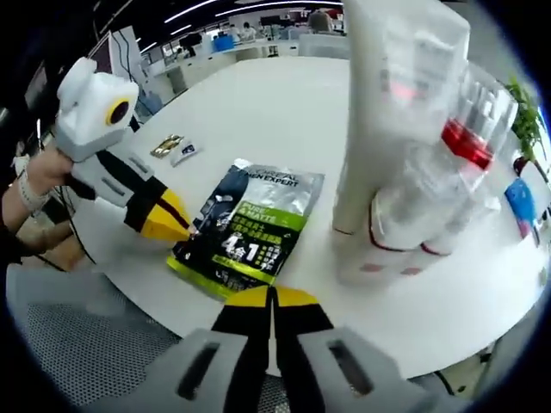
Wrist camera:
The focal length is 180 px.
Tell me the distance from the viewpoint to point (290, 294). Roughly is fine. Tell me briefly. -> From the lens, point (290, 294) is about 4 inches away.
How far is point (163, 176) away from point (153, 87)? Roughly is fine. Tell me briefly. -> The distance of point (163, 176) from point (153, 87) is about 138 inches.
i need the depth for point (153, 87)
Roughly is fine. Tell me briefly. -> Seen from the camera, point (153, 87) lies at a depth of 87 inches.
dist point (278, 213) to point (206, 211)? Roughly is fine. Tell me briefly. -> The 3D distance between point (278, 213) and point (206, 211) comes to 3 inches.
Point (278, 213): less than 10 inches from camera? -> Yep.
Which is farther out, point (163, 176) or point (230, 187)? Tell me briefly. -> Between point (163, 176) and point (230, 187), the one lying at greater depth is point (163, 176).
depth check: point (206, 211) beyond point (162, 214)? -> Yep.
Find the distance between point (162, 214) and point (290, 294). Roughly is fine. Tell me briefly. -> Point (162, 214) and point (290, 294) are 5 inches apart.
